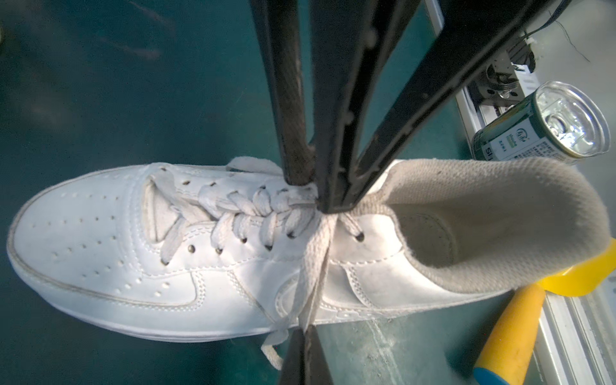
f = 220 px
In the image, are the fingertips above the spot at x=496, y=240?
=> No
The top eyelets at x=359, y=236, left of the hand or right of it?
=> Right
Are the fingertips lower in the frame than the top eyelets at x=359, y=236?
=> Yes
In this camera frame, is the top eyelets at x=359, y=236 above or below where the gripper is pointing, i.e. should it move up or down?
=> Up
